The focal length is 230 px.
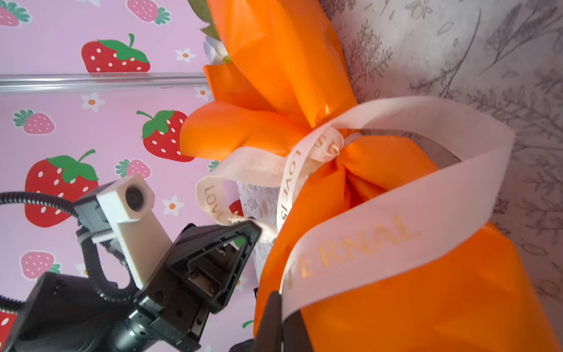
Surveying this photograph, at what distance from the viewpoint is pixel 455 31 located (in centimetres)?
13.1

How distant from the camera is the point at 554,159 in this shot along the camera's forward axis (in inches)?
4.15

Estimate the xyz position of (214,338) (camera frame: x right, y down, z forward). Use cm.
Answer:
(-20.5, 46.4, 71.2)

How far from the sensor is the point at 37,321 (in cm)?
18.6

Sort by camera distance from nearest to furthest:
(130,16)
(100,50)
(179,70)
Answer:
(130,16) → (100,50) → (179,70)

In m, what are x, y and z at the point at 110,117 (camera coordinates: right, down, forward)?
(-0.544, -0.175, 0.736)

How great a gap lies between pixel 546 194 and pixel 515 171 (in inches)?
0.59

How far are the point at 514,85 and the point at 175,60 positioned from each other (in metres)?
0.849

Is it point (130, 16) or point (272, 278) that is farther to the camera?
point (130, 16)

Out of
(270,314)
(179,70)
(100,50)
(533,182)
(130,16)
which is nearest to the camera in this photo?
(270,314)

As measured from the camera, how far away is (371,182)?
142mm

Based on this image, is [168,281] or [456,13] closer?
[456,13]

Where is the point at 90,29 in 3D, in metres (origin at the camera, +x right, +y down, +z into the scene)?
(-0.487, -0.351, 0.586)

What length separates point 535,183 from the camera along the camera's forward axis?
0.113 m

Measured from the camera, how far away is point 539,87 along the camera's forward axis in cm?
10.5

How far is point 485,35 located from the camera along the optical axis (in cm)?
12.0

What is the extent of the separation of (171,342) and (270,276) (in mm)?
128

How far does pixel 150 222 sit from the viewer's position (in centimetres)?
21.7

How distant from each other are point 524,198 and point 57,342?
0.341 meters

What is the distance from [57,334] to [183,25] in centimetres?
68.4

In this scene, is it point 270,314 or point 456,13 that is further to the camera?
point 456,13

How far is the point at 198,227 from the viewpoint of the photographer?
0.223 m

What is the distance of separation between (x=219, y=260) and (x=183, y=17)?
651 millimetres
